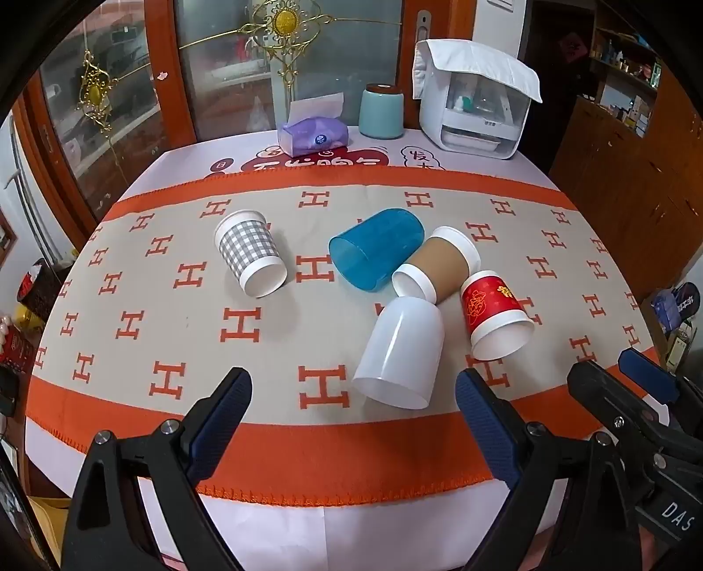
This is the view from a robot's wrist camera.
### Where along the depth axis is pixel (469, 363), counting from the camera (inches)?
Approximately 10.2 in.

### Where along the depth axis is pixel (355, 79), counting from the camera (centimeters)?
Approximately 55.8 cm.

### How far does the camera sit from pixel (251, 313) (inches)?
Approximately 11.3 in.

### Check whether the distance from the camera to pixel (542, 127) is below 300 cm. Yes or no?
Yes.

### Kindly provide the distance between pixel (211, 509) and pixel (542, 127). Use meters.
Approximately 2.562 m.

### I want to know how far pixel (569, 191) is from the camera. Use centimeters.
Approximately 147.0 cm.

